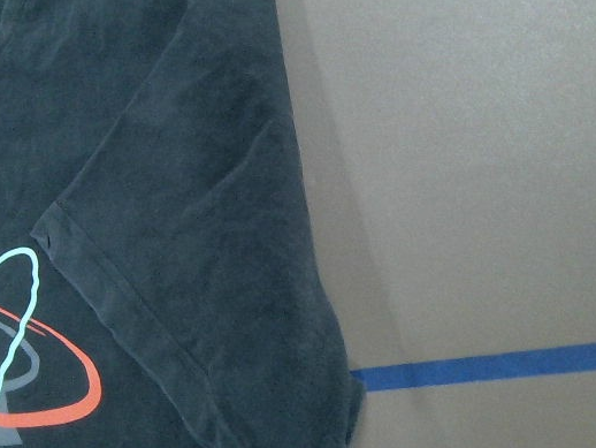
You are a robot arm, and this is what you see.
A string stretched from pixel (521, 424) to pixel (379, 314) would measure 6.7 cm.
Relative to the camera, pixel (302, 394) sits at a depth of 20.8 cm.
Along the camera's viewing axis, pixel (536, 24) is 22.5 cm out.
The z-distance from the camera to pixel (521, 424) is 20.5 cm.
